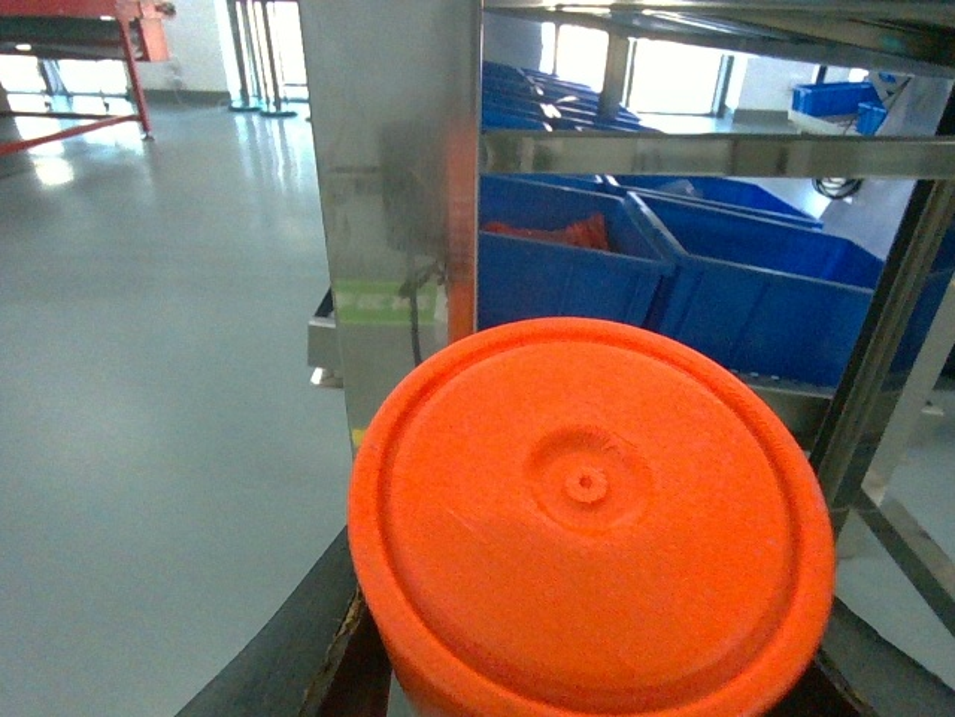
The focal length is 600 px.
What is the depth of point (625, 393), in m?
0.067
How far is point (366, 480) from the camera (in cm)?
6.5
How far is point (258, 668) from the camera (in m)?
0.061
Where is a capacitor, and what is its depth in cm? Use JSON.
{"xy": [590, 510], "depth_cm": 6.4}
